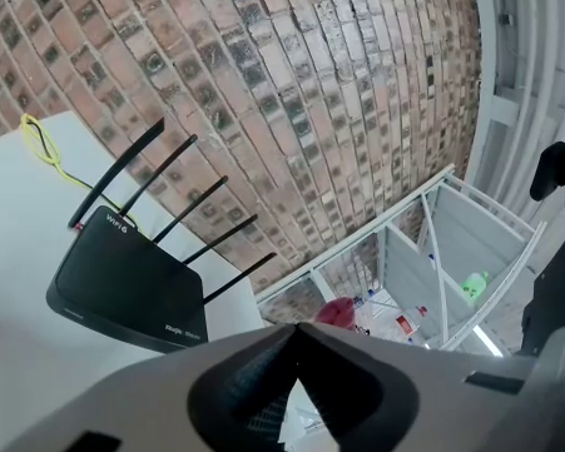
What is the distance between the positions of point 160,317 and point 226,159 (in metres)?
0.412

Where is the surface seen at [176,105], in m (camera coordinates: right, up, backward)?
(-0.255, 0.284, -0.379)

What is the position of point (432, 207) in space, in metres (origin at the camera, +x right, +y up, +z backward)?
(0.962, 0.125, -1.008)

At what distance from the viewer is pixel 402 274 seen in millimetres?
1007

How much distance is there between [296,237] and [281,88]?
0.546 metres

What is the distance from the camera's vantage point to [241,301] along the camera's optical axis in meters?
0.631

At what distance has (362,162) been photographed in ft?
2.223

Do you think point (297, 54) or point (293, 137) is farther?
point (293, 137)

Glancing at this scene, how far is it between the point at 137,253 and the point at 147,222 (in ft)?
0.549

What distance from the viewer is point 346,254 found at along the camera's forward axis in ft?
3.410

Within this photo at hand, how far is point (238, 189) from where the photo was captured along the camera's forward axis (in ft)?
1.877

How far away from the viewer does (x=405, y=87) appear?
53.2cm

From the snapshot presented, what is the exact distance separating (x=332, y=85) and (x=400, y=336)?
3.457ft

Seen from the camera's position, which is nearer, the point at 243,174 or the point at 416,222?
the point at 243,174

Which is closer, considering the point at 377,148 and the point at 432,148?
the point at 377,148

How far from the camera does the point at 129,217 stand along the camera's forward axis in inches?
13.54

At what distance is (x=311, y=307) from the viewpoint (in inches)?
51.53

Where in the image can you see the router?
(129, 298)
